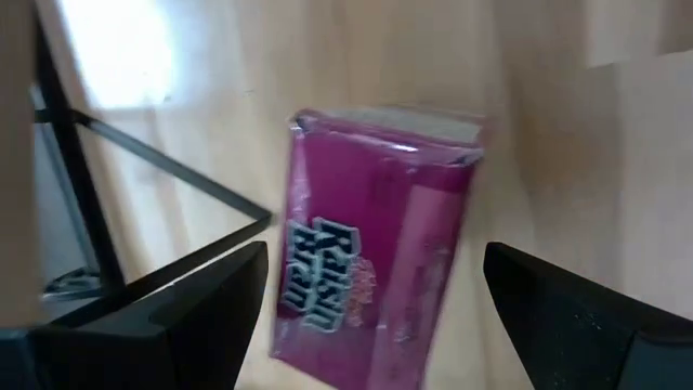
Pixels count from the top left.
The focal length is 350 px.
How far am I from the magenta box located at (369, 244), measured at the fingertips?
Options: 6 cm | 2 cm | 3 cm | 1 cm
3 cm
